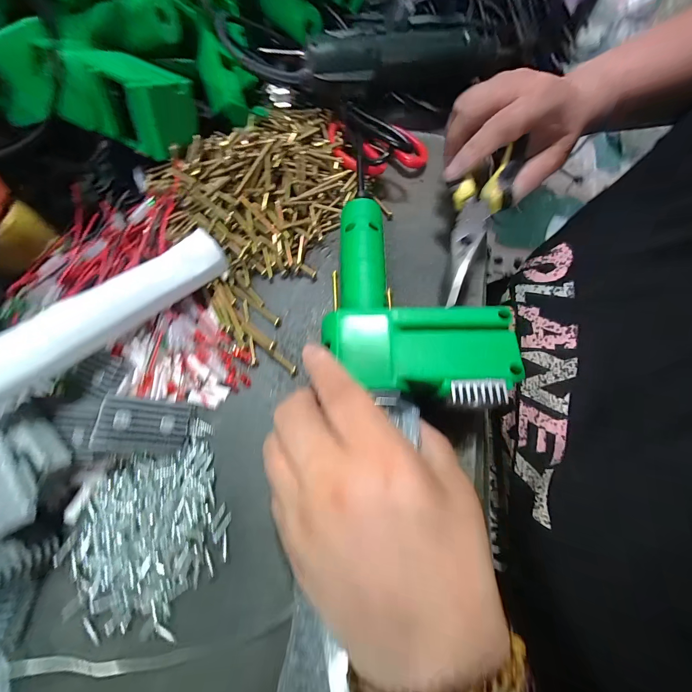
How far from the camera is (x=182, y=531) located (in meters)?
0.170

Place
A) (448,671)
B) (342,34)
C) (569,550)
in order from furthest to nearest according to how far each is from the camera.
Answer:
(342,34) > (569,550) > (448,671)

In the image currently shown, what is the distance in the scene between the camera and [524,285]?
0.220 meters

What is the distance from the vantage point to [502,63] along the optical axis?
345 millimetres

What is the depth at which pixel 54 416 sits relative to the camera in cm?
17.5

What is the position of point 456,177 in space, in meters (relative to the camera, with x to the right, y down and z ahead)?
(0.088, -0.134, 0.236)

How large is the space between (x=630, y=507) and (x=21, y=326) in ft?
1.307

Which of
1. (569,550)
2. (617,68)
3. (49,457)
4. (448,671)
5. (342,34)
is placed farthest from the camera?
(342,34)

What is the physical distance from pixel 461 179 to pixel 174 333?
25.1cm

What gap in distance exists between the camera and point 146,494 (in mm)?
176

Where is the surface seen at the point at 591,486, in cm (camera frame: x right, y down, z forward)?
(18.5, 10.6, 22.3)

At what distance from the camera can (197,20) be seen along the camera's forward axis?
0.899 ft

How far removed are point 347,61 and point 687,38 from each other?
0.910ft

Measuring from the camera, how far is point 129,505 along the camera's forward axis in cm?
17.4

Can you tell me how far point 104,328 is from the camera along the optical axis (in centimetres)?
18.1

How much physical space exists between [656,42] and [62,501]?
55.5 cm

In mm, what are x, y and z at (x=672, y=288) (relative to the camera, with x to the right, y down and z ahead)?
(261, -46, 237)

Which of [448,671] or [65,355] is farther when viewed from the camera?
[65,355]

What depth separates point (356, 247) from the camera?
0.682ft

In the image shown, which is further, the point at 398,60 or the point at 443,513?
the point at 398,60

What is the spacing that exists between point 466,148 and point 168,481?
312 mm

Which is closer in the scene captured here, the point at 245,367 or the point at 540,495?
the point at 540,495

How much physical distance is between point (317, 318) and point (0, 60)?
0.314 meters
